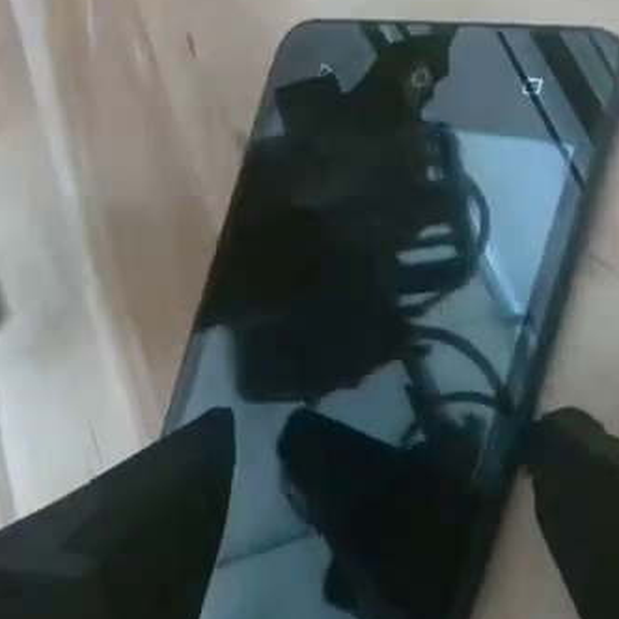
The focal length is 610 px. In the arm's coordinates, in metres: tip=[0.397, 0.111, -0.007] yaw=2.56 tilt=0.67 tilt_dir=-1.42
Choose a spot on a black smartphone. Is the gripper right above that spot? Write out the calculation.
Black smartphone: pixel (405, 323)
Spot straight below the gripper: (382, 427)
Error right in the image ≈ 0.007 m
Error up in the image ≈ 0.019 m
Image right, in the arm's axes = (cos(yaw), sin(yaw)) = (cos(2.56), sin(2.56)) = (-0.836, 0.549)
Image up, in the arm's axes = (-sin(yaw), cos(yaw)) = (-0.549, -0.836)
Move = error right × image right + error up × image up = 0.007 × (-0.836, 0.549) + 0.019 × (-0.549, -0.836) = (-0.016, -0.012) m
Target = tip + move = (0.397, 0.111) + (-0.016, -0.012) = (0.381, 0.099) m
Length of the move = √((-0.016)² + (-0.012)²) = 0.02000 m
Lined up (within 0.02 m)? 0.02000 ≥ 0.02, so no
